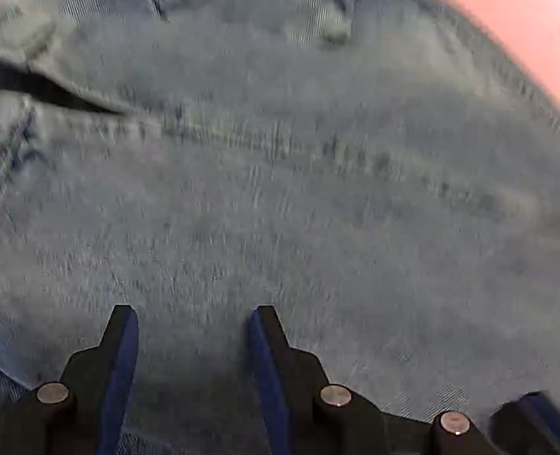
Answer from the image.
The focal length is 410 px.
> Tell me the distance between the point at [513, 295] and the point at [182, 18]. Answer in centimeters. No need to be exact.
Roughly 19 centimeters.
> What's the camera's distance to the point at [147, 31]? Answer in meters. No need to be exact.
0.15 meters from the camera.
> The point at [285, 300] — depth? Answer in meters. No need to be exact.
I'd say 0.13 meters.
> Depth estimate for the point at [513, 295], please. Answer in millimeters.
That's 163 millimeters.
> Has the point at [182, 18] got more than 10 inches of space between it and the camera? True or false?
false
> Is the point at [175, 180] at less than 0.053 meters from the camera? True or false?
false
